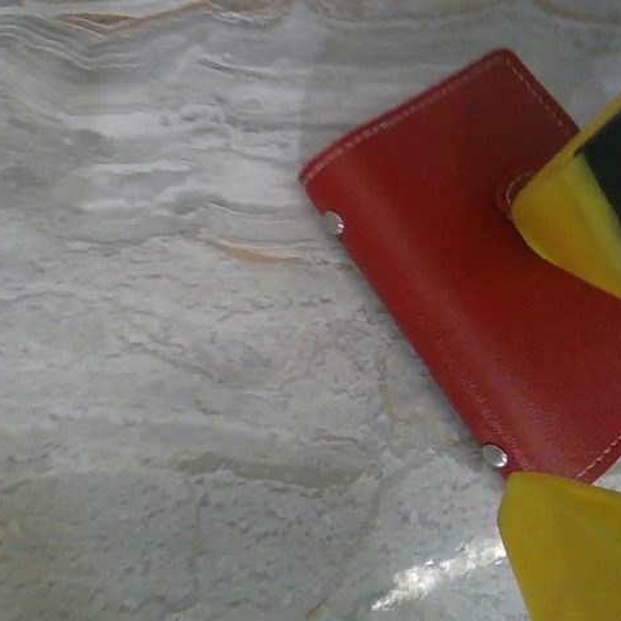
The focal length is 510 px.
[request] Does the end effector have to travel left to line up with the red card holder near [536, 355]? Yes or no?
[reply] no
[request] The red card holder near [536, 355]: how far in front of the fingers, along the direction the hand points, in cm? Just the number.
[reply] 4.3
